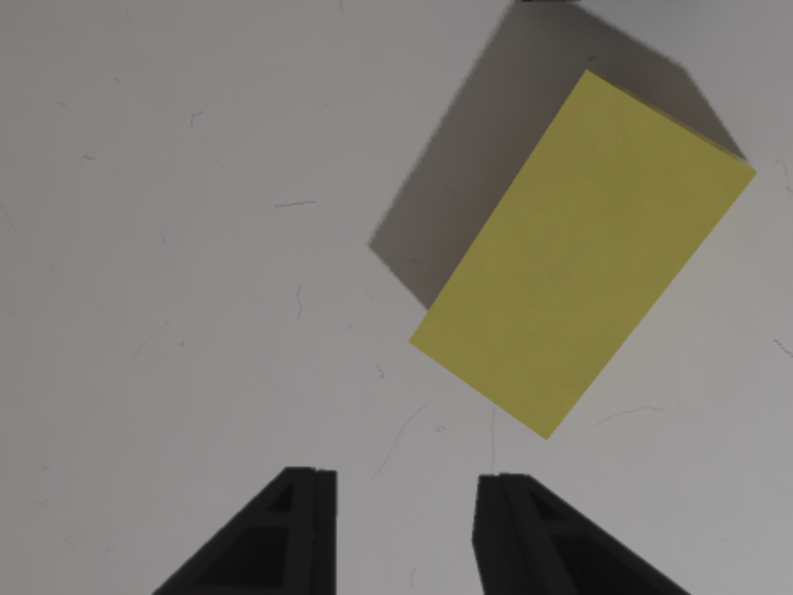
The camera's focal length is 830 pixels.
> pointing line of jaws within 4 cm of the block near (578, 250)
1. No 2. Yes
1. No
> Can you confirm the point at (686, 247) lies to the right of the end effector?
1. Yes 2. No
1. Yes
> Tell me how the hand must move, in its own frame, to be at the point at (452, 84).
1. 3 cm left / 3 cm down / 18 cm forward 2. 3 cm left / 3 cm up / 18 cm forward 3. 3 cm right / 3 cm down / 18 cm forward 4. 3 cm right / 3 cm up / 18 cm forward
4. 3 cm right / 3 cm up / 18 cm forward
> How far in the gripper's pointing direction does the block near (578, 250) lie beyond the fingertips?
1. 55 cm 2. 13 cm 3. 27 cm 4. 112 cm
2. 13 cm
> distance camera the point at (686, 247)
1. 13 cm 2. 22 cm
2. 22 cm
